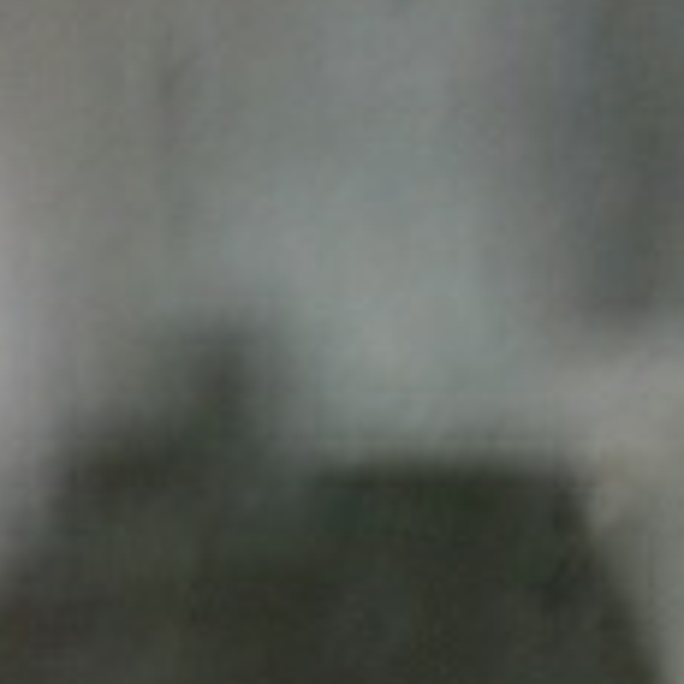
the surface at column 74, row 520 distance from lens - 103 mm
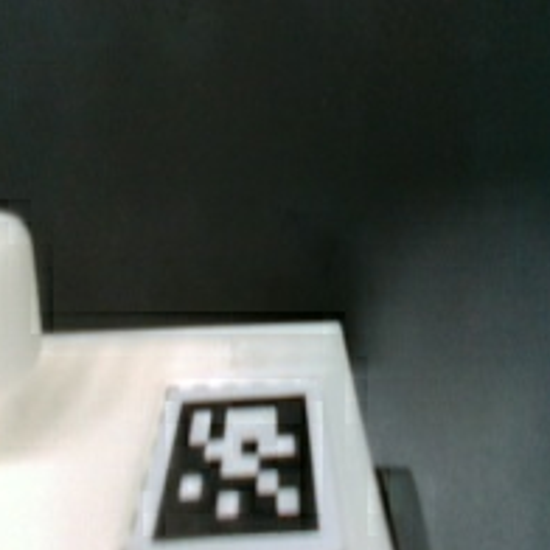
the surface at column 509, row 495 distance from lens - 103 mm
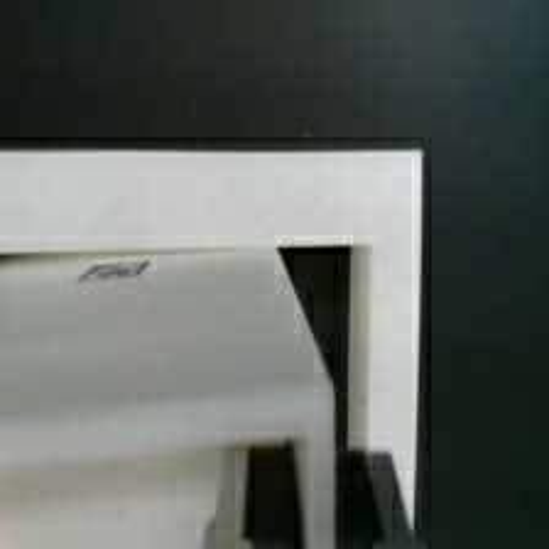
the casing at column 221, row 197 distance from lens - 143 mm
